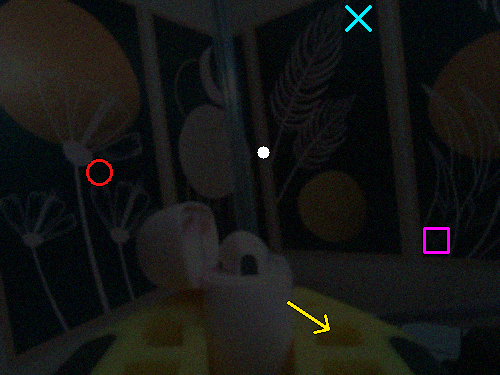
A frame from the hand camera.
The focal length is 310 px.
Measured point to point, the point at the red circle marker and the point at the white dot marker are 440 millimeters apart.
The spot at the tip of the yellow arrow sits 71 millimeters from the camera.
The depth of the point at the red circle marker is 579 millimeters.
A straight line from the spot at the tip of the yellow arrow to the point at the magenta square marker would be 692 millimeters long.
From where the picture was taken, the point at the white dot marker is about 867 millimeters away.
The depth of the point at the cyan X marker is 674 millimeters.
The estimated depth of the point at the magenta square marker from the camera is 646 millimeters.
